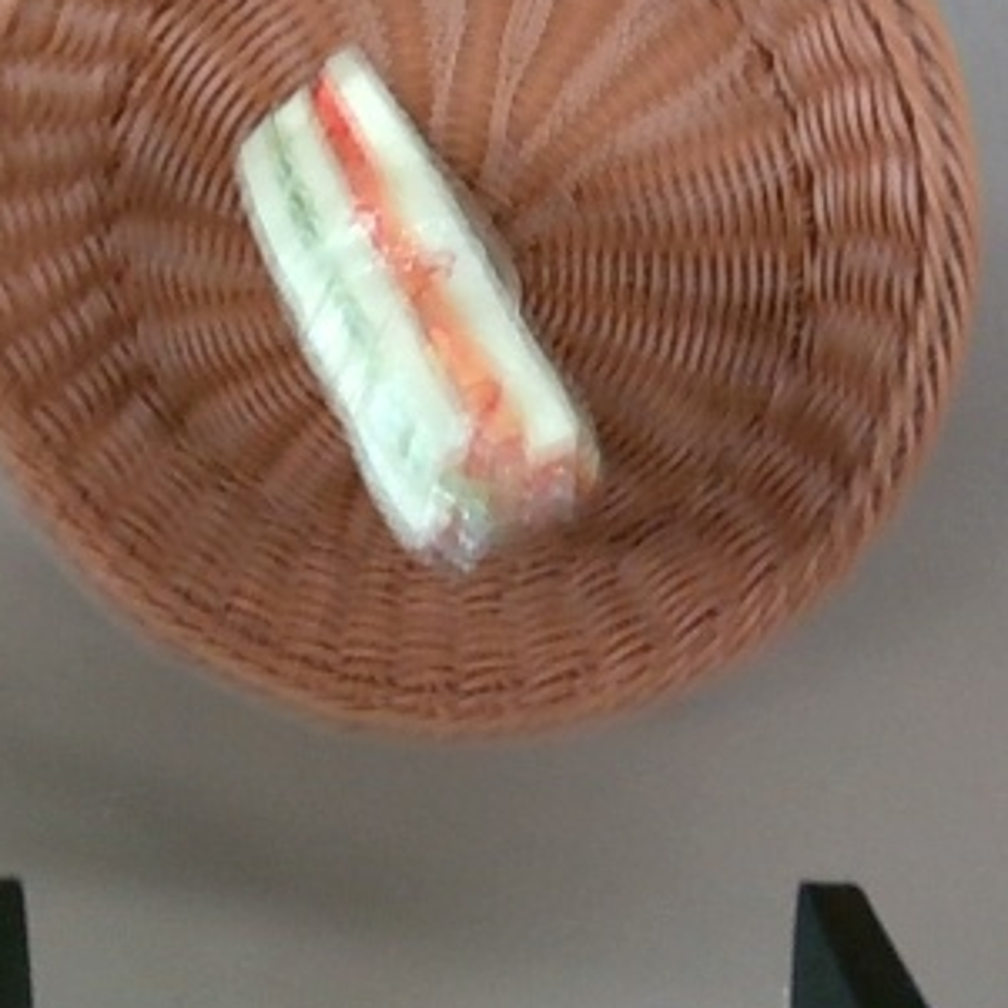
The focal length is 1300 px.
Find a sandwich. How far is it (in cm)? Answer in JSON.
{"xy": [416, 316], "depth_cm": 32.1}
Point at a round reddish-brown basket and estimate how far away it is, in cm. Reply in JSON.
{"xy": [778, 65], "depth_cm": 37.7}
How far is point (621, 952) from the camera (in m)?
0.510
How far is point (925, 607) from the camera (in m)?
0.444
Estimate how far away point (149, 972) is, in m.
0.536
